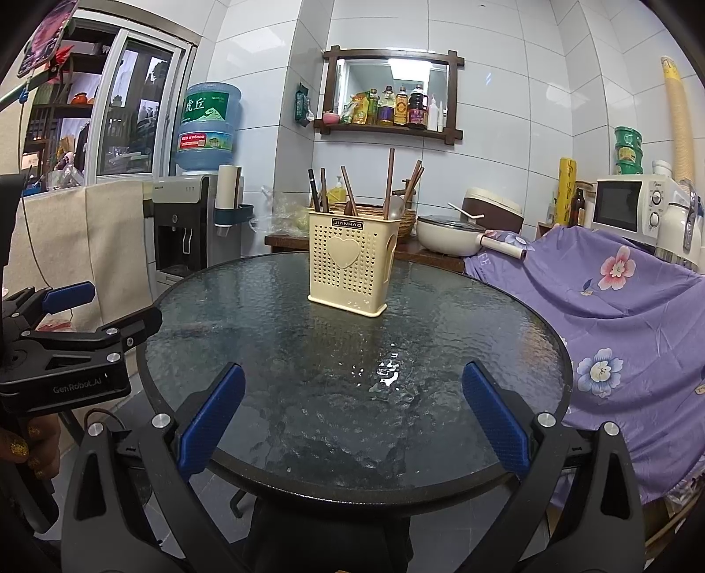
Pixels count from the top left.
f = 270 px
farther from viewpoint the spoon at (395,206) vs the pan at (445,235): The pan
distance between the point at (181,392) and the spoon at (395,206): 38.8cm
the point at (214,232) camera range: 96.4cm
